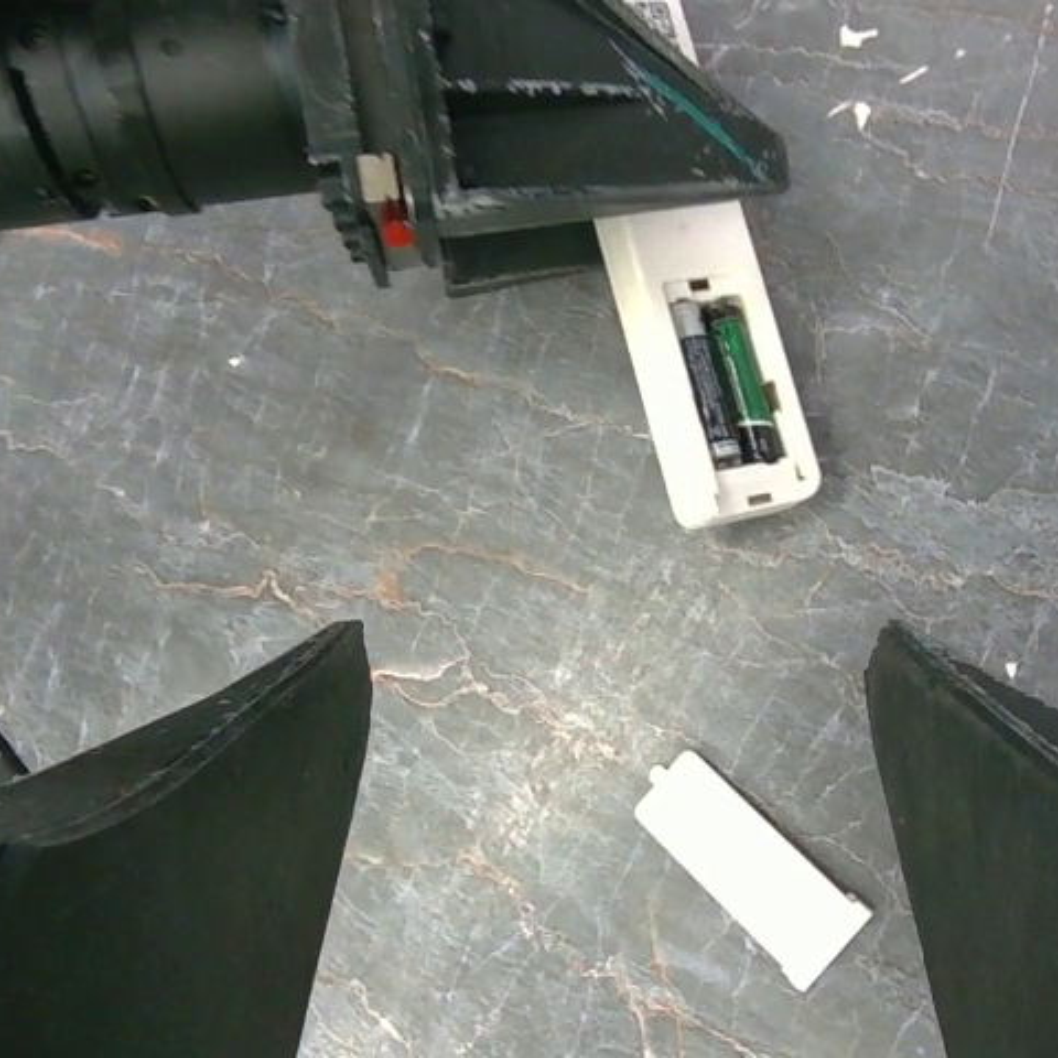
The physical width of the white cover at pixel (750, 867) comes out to 25 millimeters.
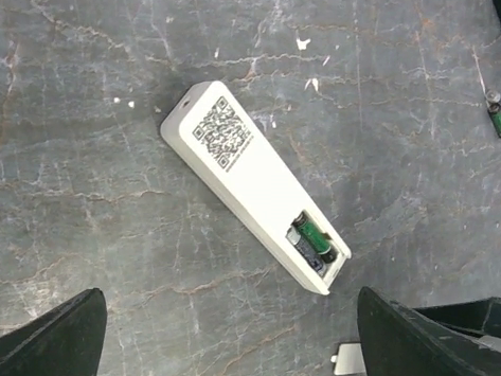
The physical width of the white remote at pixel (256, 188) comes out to 39 millimeters.
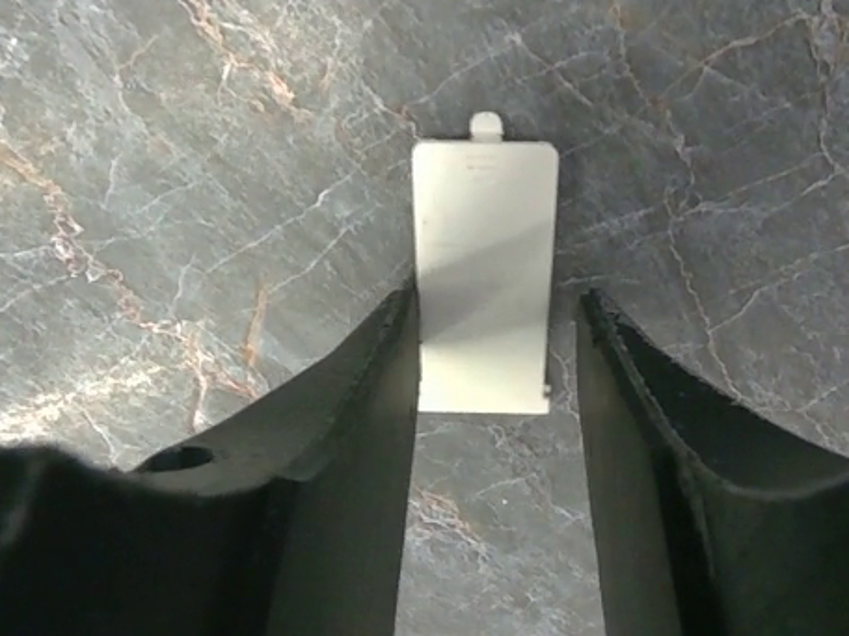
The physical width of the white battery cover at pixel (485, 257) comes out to 24 millimeters.
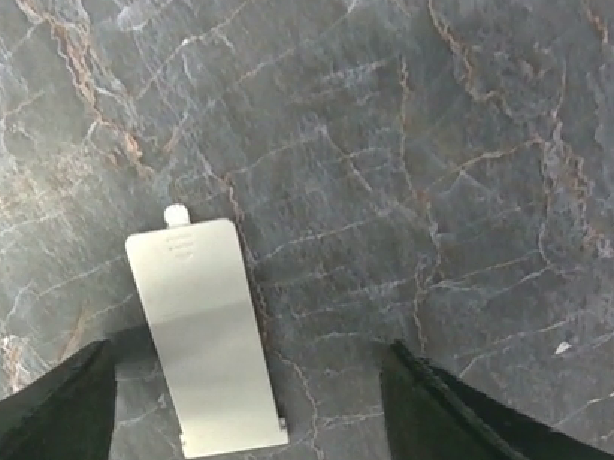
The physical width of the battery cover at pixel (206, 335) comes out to 24 millimeters.
